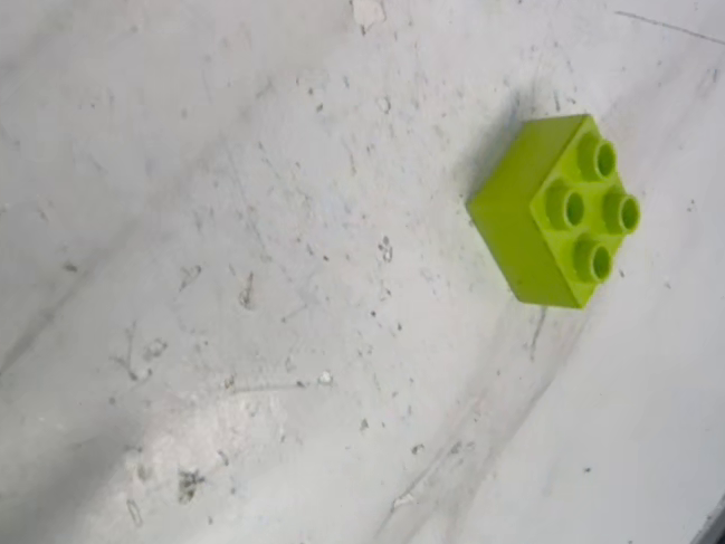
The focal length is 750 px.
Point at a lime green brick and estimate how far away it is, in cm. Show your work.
Pixel: (559, 213)
Edges: (515, 136), (600, 284)
Size in pixels = √((600 − 515)² + (284 − 136)²) = 171 px
Actual size ≈ 3.9 cm
Depth = focal length × actual size ÷ size in pixels = 750 × 3.9 ÷ 171 = 17.1 cm
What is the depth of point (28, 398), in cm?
11.8
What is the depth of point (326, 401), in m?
0.155
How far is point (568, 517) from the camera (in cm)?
20.9
